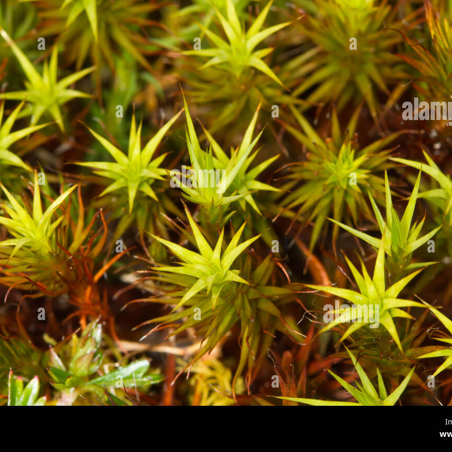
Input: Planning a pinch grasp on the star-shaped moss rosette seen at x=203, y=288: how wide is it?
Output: ~1.6 centimetres
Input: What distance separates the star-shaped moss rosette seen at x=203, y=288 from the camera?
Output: ~7.8 centimetres
